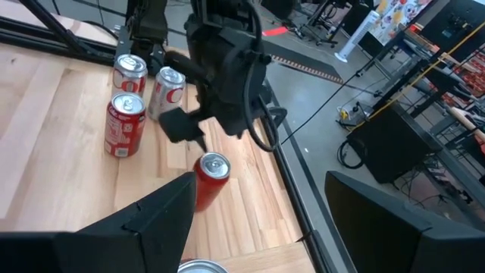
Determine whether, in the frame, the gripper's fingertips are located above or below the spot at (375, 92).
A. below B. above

A. below

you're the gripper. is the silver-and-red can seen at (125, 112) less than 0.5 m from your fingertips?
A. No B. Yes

B. Yes

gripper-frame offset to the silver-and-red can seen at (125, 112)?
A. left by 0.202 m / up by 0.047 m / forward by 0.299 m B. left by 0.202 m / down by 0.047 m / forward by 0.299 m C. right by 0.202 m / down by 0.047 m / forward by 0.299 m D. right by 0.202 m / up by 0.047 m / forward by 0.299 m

B. left by 0.202 m / down by 0.047 m / forward by 0.299 m

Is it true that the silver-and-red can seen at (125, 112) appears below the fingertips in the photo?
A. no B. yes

A. no

